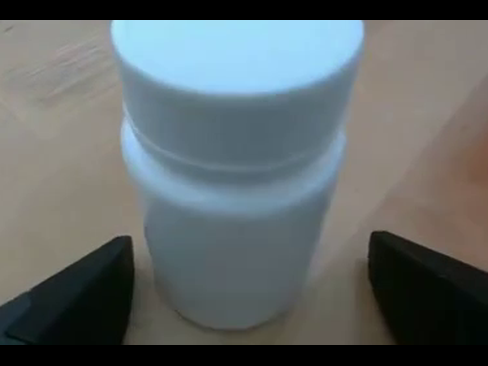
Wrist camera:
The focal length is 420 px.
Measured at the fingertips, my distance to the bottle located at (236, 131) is 0.061 m.
